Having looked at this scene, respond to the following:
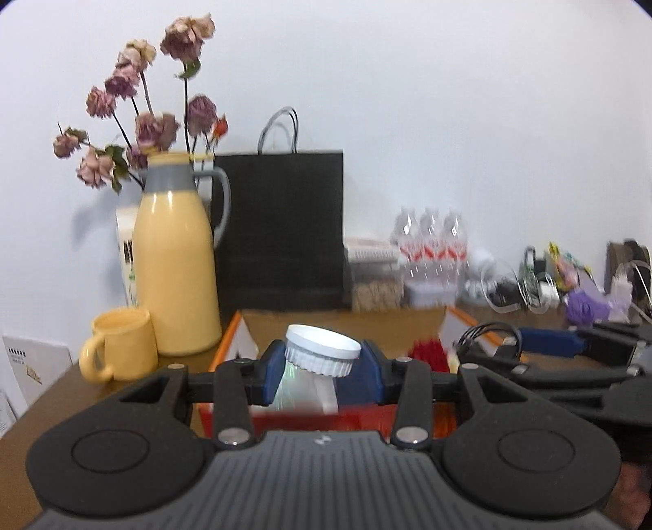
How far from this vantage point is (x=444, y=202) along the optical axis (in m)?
0.694

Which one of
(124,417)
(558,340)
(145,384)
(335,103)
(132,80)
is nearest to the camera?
(124,417)

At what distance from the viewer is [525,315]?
23.31 inches

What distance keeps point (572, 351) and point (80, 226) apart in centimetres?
95.8

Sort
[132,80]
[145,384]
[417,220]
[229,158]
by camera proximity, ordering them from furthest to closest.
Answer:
[417,220], [229,158], [132,80], [145,384]

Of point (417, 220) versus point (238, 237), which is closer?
point (238, 237)

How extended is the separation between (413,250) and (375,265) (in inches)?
5.87

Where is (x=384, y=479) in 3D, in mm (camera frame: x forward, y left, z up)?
(46, -11, -38)

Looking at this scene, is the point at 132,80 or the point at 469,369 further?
the point at 132,80

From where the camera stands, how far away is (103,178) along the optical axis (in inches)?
16.34

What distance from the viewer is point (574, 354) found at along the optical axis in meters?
0.164

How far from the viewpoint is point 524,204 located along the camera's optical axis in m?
0.716

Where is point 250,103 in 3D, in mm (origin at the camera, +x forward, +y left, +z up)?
(600, 168, 382)

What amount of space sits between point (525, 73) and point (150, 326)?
1135 millimetres

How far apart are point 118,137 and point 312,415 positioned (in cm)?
75.9

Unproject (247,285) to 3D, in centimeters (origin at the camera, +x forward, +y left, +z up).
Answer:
(57.6, 14.9, -2.5)

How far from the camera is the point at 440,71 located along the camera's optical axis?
0.616m

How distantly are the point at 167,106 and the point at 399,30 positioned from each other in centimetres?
61.0

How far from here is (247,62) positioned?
0.574m

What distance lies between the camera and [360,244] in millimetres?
589

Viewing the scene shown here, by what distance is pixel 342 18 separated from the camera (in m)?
0.564

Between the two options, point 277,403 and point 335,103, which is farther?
point 335,103

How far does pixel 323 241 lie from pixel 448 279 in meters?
0.330
